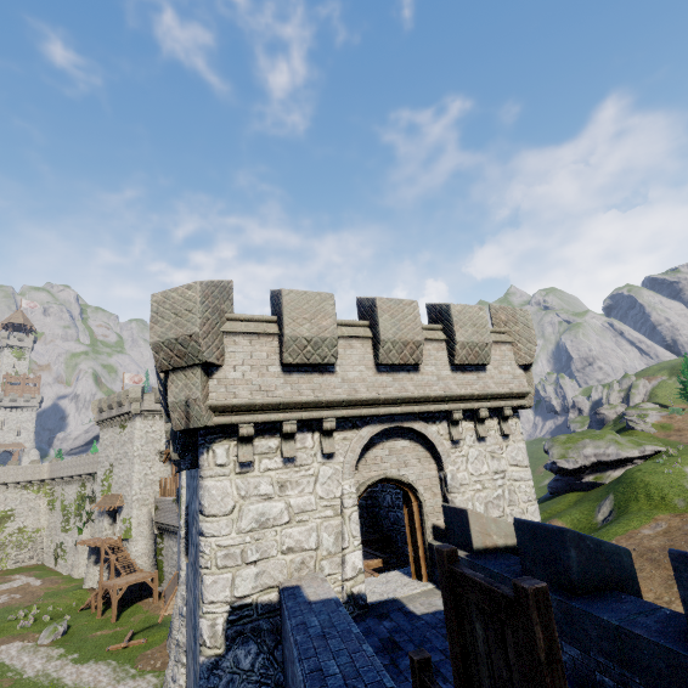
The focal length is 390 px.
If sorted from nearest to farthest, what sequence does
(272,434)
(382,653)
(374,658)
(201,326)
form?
(374,658) < (382,653) < (201,326) < (272,434)

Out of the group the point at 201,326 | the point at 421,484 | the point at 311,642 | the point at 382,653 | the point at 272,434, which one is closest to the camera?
the point at 311,642

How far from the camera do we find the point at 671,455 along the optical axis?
139 ft

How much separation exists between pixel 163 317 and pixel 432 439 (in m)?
7.58

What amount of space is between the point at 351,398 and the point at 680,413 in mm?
71675

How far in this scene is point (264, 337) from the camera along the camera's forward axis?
9471mm

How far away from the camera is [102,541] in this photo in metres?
43.9

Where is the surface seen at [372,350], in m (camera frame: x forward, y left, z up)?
(10.53, -0.79, -0.21)

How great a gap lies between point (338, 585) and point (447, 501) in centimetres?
369

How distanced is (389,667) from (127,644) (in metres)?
35.6

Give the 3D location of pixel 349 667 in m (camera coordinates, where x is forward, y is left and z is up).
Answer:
(4.64, -0.07, -3.96)

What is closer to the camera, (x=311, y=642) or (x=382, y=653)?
(x=311, y=642)

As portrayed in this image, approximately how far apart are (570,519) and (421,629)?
44202 millimetres

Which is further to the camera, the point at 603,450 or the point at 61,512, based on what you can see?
the point at 61,512

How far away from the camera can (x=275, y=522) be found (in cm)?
879

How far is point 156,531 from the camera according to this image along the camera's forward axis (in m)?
46.1

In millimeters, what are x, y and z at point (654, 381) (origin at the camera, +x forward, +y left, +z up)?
(76387, -63445, -7733)

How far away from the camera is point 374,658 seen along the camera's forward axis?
479cm

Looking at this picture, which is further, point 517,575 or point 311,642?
point 517,575

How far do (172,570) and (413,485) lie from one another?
41.4 metres

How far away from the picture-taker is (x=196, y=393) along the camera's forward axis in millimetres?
8406

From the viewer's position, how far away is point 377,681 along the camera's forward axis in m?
4.29

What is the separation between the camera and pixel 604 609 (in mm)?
5206
